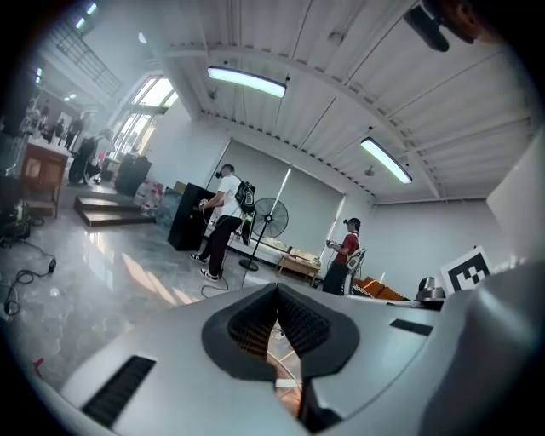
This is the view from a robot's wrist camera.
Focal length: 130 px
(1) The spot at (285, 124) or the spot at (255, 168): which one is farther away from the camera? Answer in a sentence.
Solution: Between the spot at (285, 124) and the spot at (255, 168), the object deeper in the scene is the spot at (255, 168).
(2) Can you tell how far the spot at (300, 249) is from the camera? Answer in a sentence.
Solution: The spot at (300, 249) is at a depth of 3.40m.
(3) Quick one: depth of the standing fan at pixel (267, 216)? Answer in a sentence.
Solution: In camera coordinates, the standing fan at pixel (267, 216) has a depth of 2.53m.
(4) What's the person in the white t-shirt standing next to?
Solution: They're next to a tall black box-like object, with a pedestal fan on their other side.
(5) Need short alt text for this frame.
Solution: Fisheye gripper view of a bright workshop
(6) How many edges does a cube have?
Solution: 12
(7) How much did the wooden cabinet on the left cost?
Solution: Can't tell from a photo
